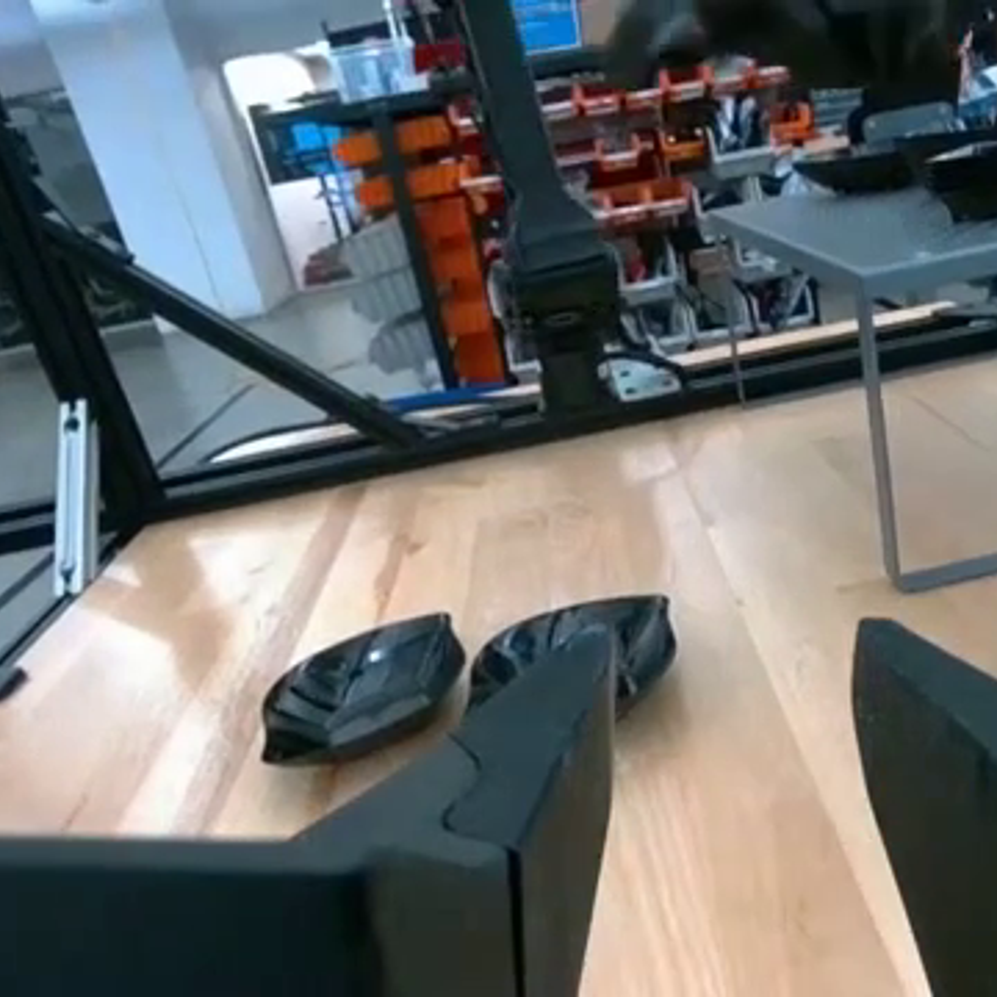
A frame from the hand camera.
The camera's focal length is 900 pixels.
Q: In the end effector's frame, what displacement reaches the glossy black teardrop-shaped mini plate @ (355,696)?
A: Left: 5.1 inches; down: 6.1 inches; forward: 9.1 inches.
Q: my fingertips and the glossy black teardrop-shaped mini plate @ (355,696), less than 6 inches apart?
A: Nope.
